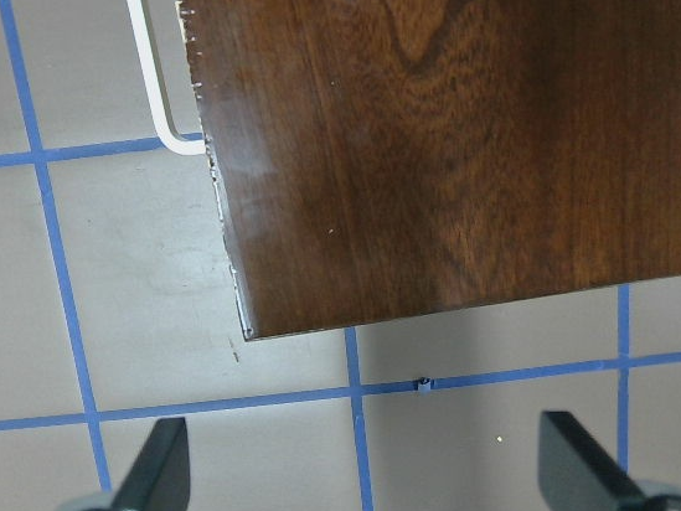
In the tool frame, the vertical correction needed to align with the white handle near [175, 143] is 8 centimetres up.
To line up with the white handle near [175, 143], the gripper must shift left.
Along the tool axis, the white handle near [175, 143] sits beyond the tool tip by 16 centimetres.
